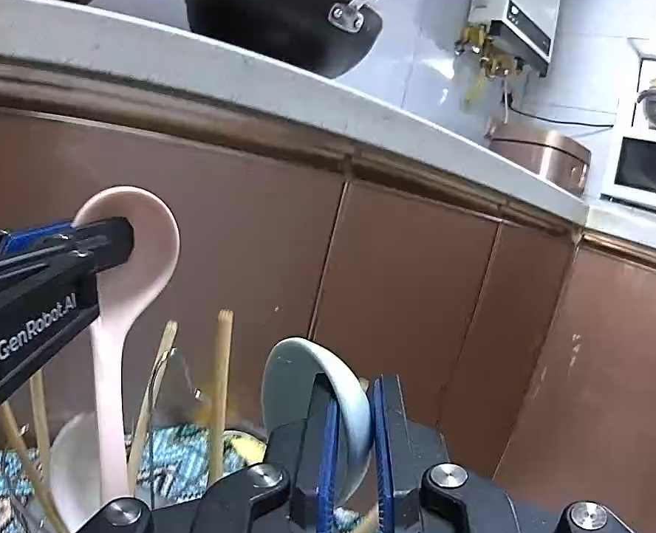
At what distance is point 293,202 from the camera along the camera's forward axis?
0.415 meters

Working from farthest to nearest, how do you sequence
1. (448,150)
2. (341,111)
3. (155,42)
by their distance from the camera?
(448,150)
(341,111)
(155,42)

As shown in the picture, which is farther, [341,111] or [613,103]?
[613,103]

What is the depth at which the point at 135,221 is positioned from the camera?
0.574ft

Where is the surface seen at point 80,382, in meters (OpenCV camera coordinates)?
(-0.210, 0.096, 0.335)

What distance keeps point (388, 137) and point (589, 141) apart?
47.13 inches

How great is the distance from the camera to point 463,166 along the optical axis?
0.529m

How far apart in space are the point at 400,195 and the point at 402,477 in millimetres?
438

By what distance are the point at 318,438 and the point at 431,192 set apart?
46.6 centimetres

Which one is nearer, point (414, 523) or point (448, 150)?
point (414, 523)

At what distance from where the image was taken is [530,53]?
1.253 m

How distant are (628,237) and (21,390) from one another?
939mm

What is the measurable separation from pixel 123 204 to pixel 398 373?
48.2 centimetres

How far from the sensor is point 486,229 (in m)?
0.611

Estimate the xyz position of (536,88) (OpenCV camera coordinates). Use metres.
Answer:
(0.739, -0.645, 1.425)

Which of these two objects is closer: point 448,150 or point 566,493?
point 448,150

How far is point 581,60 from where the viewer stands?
51.45 inches

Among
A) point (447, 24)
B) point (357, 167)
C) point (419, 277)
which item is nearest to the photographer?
point (357, 167)

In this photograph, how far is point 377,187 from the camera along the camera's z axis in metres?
0.470

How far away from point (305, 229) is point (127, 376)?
0.213 meters

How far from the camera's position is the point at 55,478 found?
5.53 inches

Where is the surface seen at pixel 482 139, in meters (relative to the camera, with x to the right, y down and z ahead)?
(0.511, -0.425, 1.419)

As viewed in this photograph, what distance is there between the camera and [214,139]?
352 mm
